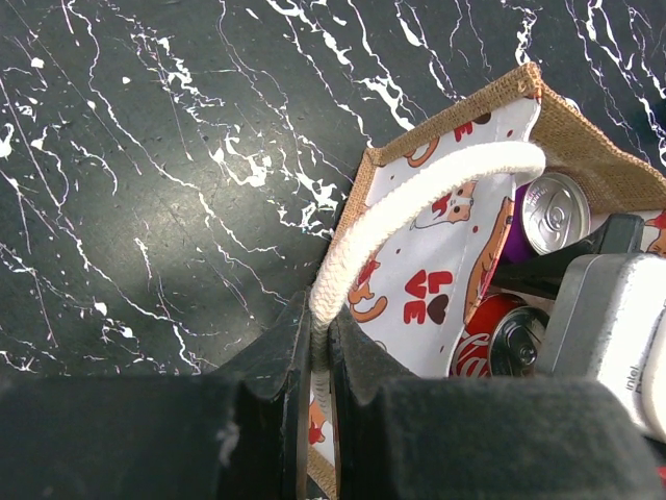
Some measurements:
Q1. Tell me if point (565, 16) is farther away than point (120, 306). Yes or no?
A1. Yes.

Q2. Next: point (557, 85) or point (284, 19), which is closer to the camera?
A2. point (284, 19)

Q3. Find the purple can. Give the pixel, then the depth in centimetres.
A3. (555, 211), 24 cm

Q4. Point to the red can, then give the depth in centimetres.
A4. (487, 334), 22 cm

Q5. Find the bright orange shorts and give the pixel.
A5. No bright orange shorts in view.

